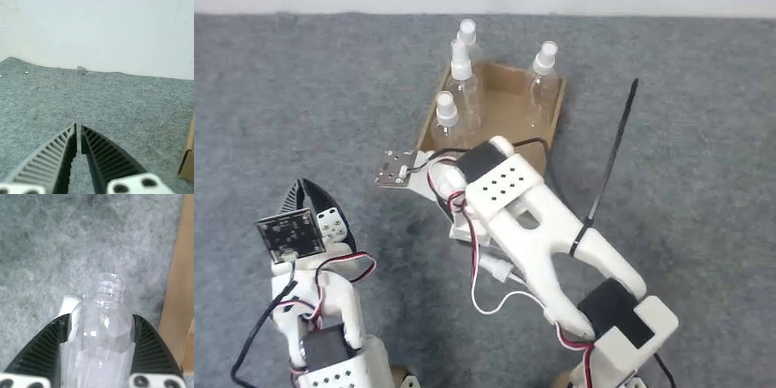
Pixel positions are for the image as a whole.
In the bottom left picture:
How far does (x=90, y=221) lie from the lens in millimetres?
152

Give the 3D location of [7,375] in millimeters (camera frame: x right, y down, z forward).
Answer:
(-36, 34, 75)

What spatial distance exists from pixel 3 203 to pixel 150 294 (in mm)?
150

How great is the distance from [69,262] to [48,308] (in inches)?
2.05

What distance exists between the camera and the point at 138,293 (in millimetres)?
178

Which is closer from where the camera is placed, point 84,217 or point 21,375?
point 21,375

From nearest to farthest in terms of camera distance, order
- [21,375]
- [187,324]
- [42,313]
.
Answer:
1. [21,375]
2. [187,324]
3. [42,313]

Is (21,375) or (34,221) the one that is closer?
(21,375)

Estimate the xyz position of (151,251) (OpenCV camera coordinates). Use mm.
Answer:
(49, -35, 163)

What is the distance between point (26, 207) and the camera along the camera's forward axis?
0.479 feet

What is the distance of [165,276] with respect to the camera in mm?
172

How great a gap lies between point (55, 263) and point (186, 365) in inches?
5.58

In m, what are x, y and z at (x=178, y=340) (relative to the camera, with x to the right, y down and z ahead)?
(0.067, 0.040, 0.148)

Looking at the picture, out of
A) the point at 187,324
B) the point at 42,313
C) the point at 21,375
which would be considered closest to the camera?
the point at 21,375

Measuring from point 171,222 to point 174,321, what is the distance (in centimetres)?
8.5

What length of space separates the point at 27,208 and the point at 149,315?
14.7 centimetres

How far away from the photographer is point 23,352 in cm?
9.1

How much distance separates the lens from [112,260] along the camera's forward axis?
0.17m

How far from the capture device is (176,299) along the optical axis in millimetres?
155

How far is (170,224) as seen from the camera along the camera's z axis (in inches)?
6.08

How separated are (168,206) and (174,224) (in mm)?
16

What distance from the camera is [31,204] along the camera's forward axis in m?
0.14

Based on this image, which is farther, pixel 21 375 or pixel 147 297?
pixel 147 297
